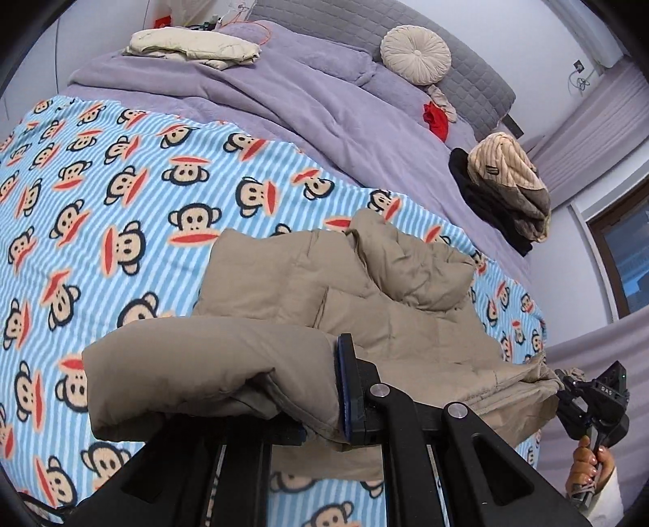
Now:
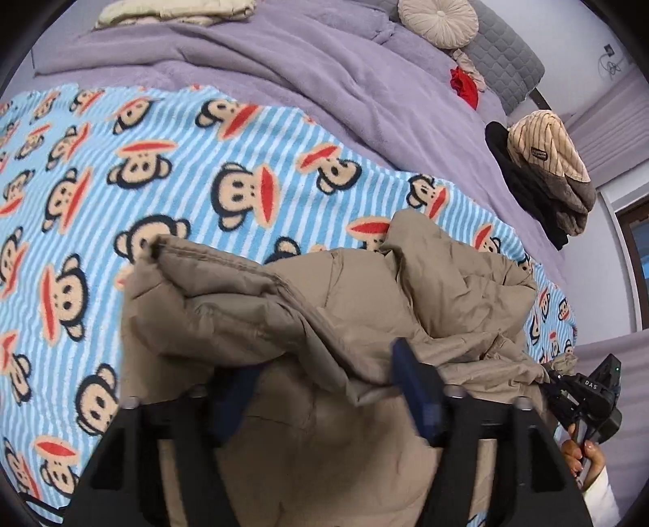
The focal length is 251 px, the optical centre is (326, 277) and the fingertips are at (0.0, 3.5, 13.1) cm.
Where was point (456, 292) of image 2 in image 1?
[395, 256]
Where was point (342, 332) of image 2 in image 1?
[316, 269]
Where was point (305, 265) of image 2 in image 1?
[293, 237]
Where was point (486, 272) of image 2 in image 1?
[428, 252]
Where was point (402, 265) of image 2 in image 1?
[358, 241]
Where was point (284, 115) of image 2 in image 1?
[283, 147]
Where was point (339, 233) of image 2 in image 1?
[317, 224]
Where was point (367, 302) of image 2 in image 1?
[333, 258]
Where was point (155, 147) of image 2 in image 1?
[196, 161]
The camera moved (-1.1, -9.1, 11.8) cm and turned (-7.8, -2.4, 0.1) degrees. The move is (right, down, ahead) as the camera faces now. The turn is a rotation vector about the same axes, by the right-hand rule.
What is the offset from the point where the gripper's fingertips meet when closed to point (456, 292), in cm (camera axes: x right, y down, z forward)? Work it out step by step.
Same point in image 1: (395, 256)
Lens distortion: significant, but it mostly cancels in the depth
Without the rotation = (395, 256) rotated by (7.8, 2.4, -0.1) degrees = (408, 220)
Parallax in y = 220 - 292 = -72 px
Pixels from centre = 220 - 277 = -57 px
Depth = (focal length * move down - pixels from centre * move ahead) / parallax = (251 * (-9.1) - (-57) * 11.8) / (-72) = (-2284.1 - (-672.6)) / (-72) = -1611.5 / (-72) = 22.4 cm
Right of the camera ~ 12.7 cm
Down from the camera ~ 1.5 cm
From the fingertips = (right, down, depth) - fingertips = (12.7, 1.5, 22.4) - (0.0, 3.5, 13.1) = (12.7, -2.0, 9.3) cm
Between the fingers? no
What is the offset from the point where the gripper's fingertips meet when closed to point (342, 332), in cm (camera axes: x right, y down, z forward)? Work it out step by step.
Same point in image 1: (316, 269)
Lens distortion: small
Without the rotation = (316, 269) rotated by (7.8, 2.4, -0.1) degrees = (326, 234)
Parallax in y = 234 - 332 = -98 px
Pixels from centre = 234 - 277 = -43 px
Depth = (focal length * move down - pixels from centre * move ahead) / parallax = (251 * (-9.1) - (-43) * 11.8) / (-98) = (-2284.1 - (-507.4)) / (-98) = -1776.7 / (-98) = 18.1 cm
Right of the camera = (x - centre x) * depth / focal length = (342 - 326) * 18.1 / 251 = 1.2 cm
Down from the camera = (y - centre y) * depth / focal length = (332 - 277) * 18.1 / 251 = 4.0 cm
From the fingertips = (right, down, depth) - fingertips = (1.2, 4.0, 18.1) - (0.0, 3.5, 13.1) = (1.2, 0.5, 5.0) cm
Between the fingers? no
